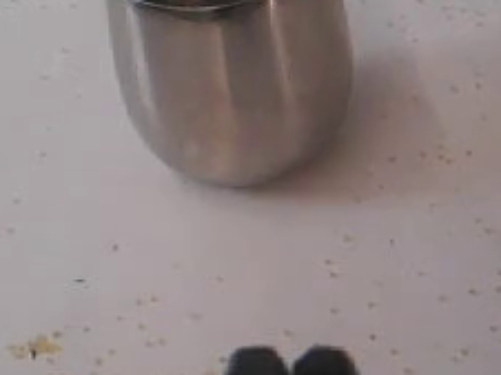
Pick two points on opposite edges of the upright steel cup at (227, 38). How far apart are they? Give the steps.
True size ≈ 7.3 cm
Endpoints: (113, 60), (346, 16)
Apparent size = √((346 − 113)² + (60 − 16)²) = 237 px
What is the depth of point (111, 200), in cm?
35.5
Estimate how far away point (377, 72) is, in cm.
39.0
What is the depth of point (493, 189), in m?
0.34
